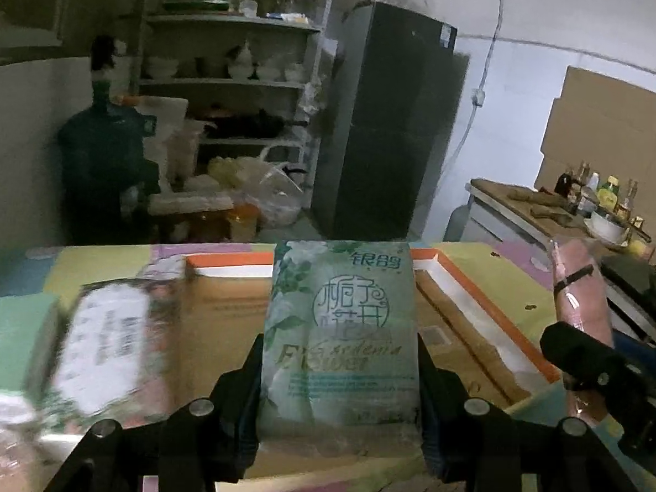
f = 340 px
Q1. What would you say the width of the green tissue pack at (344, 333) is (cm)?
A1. A gripper closing on the green tissue pack at (344, 333) needs an opening of about 4.7 centimetres.

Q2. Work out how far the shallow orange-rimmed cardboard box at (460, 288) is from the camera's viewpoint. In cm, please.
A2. From where the picture was taken, the shallow orange-rimmed cardboard box at (460, 288) is about 37.5 centimetres away.

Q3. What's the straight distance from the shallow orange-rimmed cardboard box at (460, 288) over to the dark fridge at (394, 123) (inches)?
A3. The Euclidean distance from the shallow orange-rimmed cardboard box at (460, 288) to the dark fridge at (394, 123) measures 67.1 inches.

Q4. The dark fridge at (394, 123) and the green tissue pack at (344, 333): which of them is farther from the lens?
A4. Of the dark fridge at (394, 123) and the green tissue pack at (344, 333), the one with the larger depth is the dark fridge.

